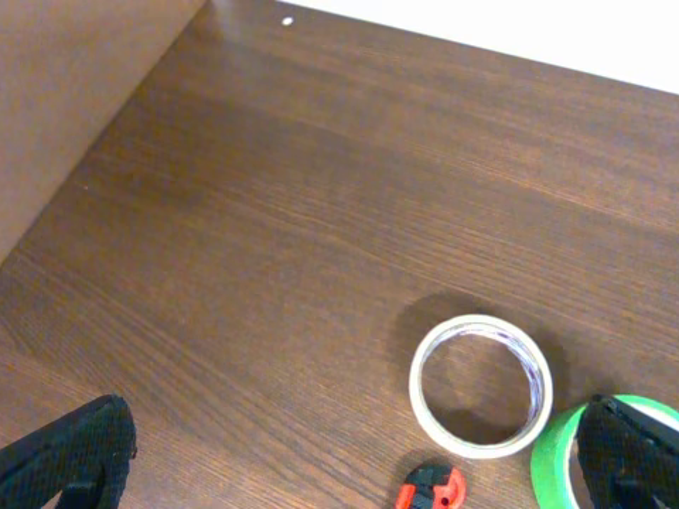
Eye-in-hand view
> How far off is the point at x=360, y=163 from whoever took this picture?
About 0.412 metres.
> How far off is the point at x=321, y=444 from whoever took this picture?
About 0.312 metres.
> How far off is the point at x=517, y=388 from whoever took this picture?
About 0.313 metres.
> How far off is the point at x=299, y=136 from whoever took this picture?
About 0.432 metres.
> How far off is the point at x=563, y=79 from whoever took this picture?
About 0.429 metres.
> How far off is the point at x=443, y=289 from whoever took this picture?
About 0.351 metres.
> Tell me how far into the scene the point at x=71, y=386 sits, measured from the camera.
About 0.351 metres.
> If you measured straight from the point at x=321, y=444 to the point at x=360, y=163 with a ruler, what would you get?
About 0.235 metres.
